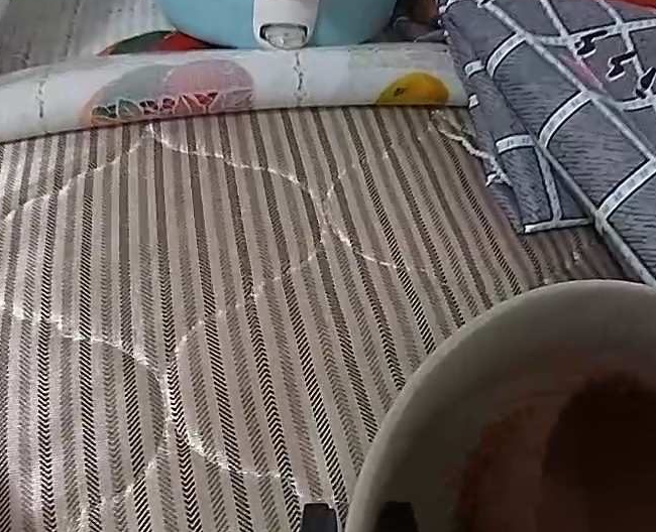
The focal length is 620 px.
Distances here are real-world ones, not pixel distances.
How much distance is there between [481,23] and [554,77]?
0.05m

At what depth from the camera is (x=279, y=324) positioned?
0.23 meters

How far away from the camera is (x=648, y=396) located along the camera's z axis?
0.370ft

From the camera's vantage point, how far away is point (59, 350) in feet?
0.69

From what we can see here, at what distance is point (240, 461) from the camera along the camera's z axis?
7.61 inches

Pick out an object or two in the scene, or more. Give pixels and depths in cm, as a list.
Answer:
- striped quilt (123,309): 22.5 cm
- fruit-print mat (184,93): 27.9 cm

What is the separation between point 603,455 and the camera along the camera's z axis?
0.371 ft

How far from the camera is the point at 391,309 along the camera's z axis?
240 mm

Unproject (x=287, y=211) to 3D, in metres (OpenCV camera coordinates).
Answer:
(-0.017, -0.024, 0.266)

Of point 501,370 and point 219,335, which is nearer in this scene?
point 501,370

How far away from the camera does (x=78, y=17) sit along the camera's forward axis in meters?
0.36

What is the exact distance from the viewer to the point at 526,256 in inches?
10.63

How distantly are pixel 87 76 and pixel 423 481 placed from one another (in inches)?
9.72

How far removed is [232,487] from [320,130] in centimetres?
18.3

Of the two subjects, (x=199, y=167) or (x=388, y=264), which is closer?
(x=388, y=264)

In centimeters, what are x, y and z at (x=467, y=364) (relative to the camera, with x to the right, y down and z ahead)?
(2.5, 1.7, 10.6)

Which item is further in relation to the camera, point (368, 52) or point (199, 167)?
point (368, 52)

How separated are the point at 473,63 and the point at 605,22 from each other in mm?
84
